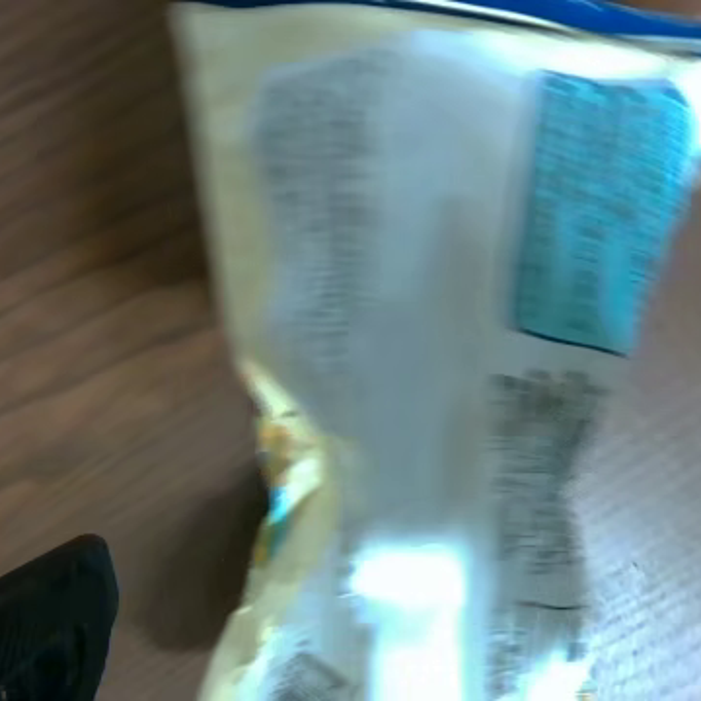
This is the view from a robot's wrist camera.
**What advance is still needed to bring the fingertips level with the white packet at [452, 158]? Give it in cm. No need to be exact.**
6

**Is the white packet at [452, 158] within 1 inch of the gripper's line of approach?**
no

